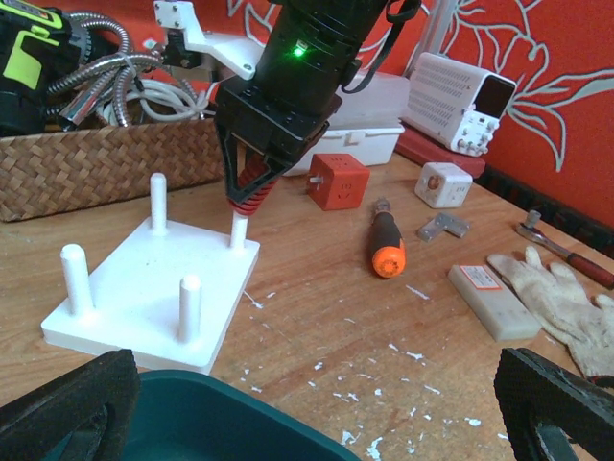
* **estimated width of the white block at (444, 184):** 0.077 m
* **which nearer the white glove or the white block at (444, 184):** The white glove
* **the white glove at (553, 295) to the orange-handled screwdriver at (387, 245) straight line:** 0.212 m
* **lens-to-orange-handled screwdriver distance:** 0.393 m
